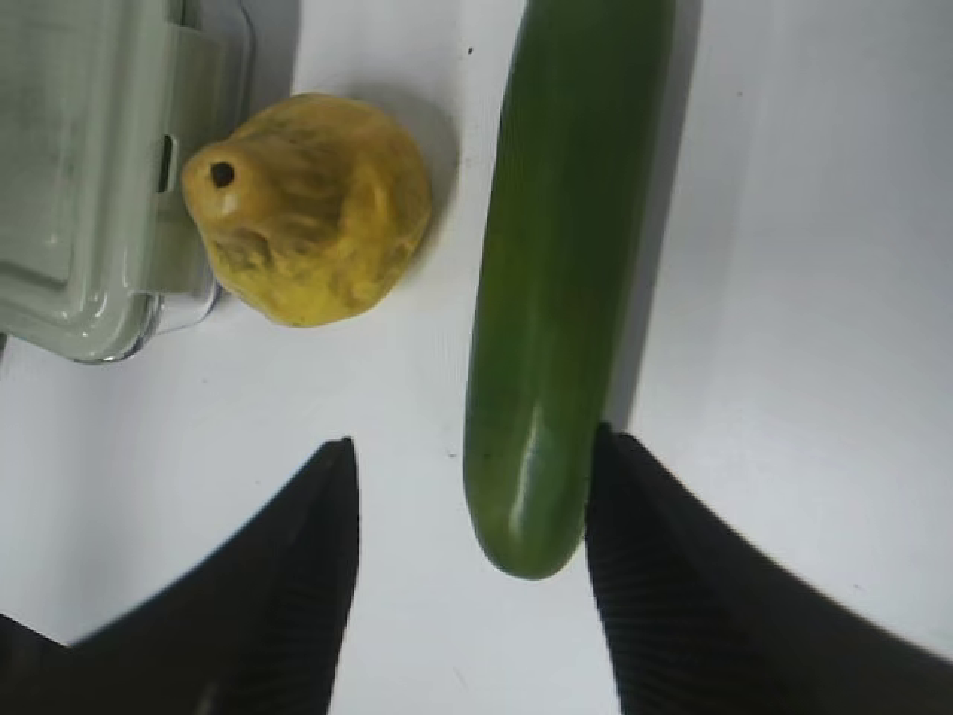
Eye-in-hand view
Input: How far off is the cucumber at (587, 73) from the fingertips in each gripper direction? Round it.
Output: About 0.03 m to the right, 0.06 m up and 0.09 m forward.
